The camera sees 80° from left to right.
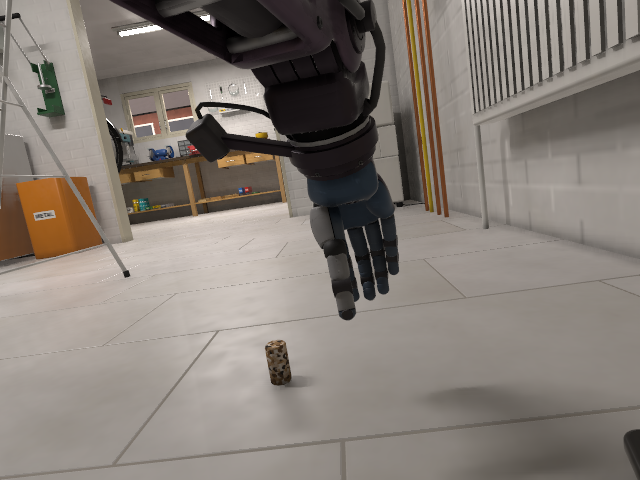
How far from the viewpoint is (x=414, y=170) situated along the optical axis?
2.413m

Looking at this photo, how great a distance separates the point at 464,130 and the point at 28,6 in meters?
3.007

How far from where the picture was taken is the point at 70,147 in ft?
8.943

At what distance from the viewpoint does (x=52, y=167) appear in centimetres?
275.3

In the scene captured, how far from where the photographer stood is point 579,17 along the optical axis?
0.565 m

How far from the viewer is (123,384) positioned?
48.2cm

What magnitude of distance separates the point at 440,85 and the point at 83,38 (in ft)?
8.204

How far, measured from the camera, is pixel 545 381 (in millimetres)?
353

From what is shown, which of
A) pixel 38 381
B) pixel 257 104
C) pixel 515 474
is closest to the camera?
pixel 515 474

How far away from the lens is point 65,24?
259.8cm

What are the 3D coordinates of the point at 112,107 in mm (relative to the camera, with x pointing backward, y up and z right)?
(-6209, 2149, -3365)

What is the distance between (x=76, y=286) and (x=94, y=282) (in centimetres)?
5.2

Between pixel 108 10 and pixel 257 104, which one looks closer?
pixel 108 10

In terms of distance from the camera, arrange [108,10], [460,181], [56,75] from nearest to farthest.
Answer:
1. [460,181]
2. [56,75]
3. [108,10]

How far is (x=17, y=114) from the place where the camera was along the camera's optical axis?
2.706m

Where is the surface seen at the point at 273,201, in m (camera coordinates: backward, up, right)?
(-6.333, 0.637, -0.769)

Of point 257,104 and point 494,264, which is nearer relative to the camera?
point 494,264

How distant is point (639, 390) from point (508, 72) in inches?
27.17

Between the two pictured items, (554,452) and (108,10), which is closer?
(554,452)

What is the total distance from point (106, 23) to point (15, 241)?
124.47 inches

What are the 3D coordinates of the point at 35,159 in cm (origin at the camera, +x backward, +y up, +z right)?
(-275.0, 57.8, -204.3)

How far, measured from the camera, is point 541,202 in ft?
3.118

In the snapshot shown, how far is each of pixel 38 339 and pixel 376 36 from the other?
0.822m
